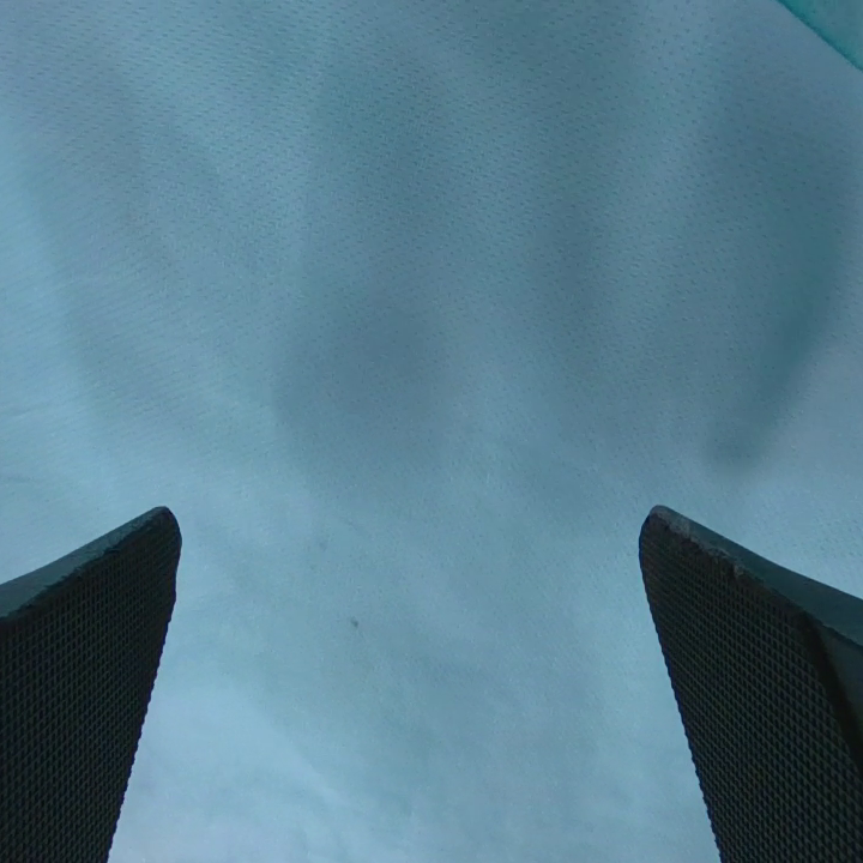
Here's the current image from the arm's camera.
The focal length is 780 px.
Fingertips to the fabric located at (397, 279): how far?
5.0cm in a straight line.

